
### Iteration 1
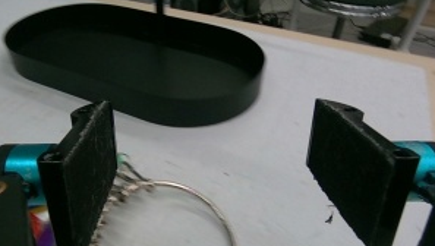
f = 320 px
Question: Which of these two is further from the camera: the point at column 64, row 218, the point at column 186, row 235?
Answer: point at column 186, row 235

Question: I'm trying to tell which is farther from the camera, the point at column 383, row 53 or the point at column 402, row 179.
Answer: point at column 383, row 53

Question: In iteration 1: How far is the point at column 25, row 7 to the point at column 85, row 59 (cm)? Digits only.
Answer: 22.3

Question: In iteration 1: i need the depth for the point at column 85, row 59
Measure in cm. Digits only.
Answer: 35.7


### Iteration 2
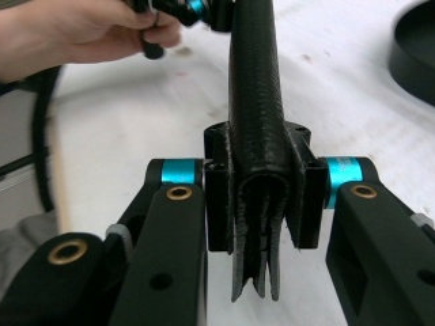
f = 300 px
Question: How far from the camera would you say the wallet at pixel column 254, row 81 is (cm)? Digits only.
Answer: 12.0


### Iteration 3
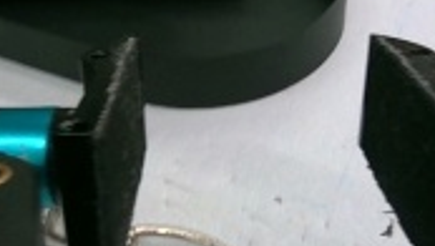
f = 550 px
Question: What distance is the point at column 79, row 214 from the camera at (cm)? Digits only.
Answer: 8.4

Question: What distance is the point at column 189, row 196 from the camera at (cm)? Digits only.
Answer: 21.6

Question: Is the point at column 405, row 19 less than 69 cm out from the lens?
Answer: yes

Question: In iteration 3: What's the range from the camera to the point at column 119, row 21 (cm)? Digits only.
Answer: 30.7


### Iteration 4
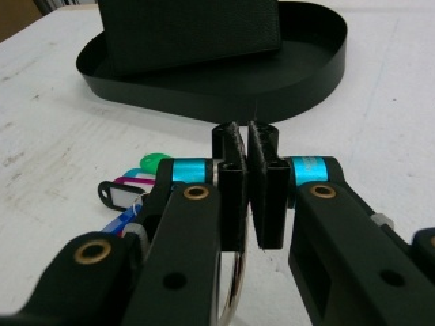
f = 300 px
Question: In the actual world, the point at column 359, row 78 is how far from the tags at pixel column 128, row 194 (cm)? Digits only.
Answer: 20.1

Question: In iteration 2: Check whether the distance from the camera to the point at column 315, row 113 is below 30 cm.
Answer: yes


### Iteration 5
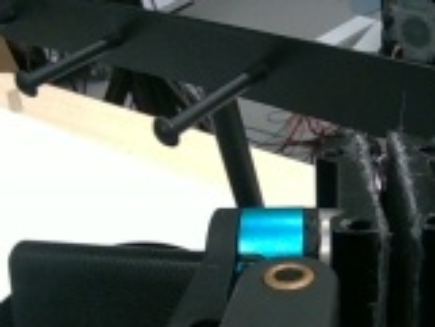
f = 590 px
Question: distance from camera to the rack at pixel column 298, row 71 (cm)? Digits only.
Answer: 17.6

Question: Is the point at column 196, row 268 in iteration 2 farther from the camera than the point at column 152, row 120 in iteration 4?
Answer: no

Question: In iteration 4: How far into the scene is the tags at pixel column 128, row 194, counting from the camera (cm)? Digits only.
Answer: 20.1

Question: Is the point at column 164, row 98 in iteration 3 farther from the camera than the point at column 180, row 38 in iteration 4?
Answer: no

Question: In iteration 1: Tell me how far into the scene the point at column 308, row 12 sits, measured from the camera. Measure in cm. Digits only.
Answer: 218.0

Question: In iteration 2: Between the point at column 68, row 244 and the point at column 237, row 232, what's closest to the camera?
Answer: point at column 68, row 244

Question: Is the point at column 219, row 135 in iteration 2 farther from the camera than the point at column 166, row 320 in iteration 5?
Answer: no

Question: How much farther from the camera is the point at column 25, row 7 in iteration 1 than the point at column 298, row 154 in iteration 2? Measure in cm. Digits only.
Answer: 39.0

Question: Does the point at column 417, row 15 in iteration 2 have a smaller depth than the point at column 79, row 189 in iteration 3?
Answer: no

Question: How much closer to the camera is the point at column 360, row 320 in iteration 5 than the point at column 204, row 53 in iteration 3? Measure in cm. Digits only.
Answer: 19.5

